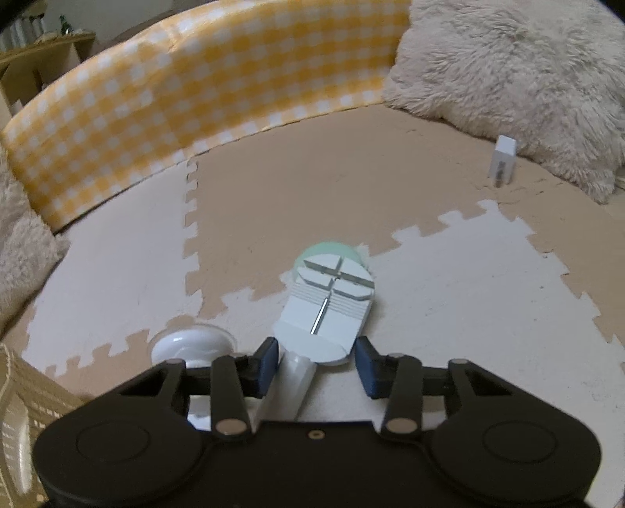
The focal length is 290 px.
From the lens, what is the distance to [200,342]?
14.3cm

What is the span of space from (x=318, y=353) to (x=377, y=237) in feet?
0.418

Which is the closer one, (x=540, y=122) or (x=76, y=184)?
(x=540, y=122)

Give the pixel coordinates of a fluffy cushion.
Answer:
(520, 74)

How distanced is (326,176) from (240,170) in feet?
0.387

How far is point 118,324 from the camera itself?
0.223 meters

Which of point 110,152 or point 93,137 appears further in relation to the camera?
point 110,152

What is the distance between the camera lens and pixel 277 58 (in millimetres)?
319

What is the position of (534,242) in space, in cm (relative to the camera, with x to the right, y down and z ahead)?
(19.0, -2.5, 20.5)

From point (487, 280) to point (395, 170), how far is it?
0.157 m

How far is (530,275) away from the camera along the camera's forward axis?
187 millimetres

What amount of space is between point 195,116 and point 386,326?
377 millimetres

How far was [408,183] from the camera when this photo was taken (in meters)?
0.273

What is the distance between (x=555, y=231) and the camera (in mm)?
208

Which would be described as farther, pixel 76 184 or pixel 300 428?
pixel 76 184

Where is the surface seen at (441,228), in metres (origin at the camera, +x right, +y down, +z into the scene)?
(0.104, -0.036, 0.230)

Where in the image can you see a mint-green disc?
[326, 250]

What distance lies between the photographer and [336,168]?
0.308m

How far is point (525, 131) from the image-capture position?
0.248 meters

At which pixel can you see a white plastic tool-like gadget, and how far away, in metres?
(328, 304), 0.151 metres
